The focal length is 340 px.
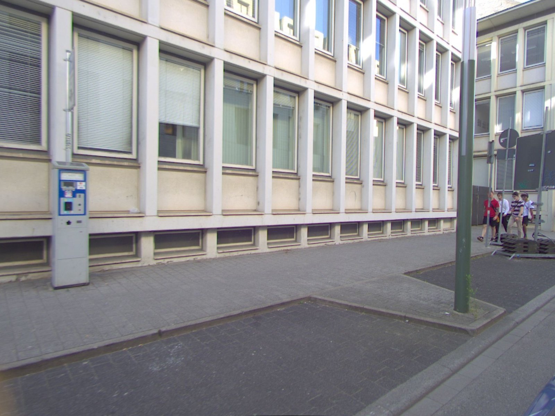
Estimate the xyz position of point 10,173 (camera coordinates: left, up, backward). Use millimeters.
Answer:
(3824, 478, -5075)

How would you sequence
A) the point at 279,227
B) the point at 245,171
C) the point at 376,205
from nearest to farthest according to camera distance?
the point at 245,171 < the point at 279,227 < the point at 376,205

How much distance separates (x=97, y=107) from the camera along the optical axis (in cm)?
585

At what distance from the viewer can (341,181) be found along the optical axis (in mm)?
9377

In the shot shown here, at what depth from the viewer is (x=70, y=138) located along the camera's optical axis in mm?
5478

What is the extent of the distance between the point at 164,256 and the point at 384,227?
7.36 meters

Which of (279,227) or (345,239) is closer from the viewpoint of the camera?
(279,227)

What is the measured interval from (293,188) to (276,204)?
66cm

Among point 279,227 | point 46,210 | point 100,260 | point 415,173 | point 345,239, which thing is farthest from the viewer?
point 415,173

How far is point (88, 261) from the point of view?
574 cm

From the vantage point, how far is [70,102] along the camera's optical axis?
5060 mm

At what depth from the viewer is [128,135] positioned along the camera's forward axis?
6.15m

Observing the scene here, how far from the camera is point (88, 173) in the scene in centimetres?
490

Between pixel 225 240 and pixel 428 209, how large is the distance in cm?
830

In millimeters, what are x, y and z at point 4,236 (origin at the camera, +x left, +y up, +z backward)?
(3783, -386, -4927)

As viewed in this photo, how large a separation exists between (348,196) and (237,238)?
377cm

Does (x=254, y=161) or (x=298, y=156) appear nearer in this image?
(x=254, y=161)

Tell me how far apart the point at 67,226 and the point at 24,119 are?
71.8 inches

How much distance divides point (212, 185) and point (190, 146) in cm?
104

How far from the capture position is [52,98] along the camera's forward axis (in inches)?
209

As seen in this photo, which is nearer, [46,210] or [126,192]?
[46,210]

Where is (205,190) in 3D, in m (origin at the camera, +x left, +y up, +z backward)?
(1.46, 0.33, -7.03)

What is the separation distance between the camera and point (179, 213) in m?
6.42
